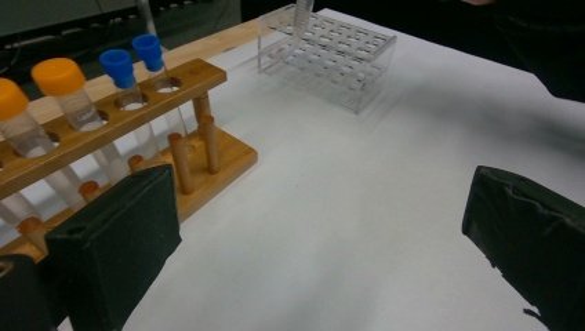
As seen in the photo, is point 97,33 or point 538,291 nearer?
point 538,291

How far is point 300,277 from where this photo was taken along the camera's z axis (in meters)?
0.218

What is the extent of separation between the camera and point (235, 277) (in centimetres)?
21.4

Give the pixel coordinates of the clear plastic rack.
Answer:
(327, 46)

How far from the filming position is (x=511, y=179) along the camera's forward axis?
7.3cm

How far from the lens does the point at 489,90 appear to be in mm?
432

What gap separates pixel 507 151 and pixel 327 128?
0.205 metres

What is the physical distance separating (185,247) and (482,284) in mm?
225

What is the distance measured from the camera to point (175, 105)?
222 millimetres

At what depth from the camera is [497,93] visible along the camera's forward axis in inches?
16.92

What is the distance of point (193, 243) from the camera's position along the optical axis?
0.230 m

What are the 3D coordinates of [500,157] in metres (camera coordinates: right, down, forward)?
(0.229, -0.009, 0.328)

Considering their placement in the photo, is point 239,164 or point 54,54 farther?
point 54,54

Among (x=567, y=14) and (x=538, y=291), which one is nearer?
(x=538, y=291)

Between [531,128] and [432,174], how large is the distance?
0.180m

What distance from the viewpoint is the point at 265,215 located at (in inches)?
9.95

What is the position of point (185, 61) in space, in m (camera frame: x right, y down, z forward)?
(-0.168, -0.164, 0.468)

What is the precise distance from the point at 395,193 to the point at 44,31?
85.54 inches
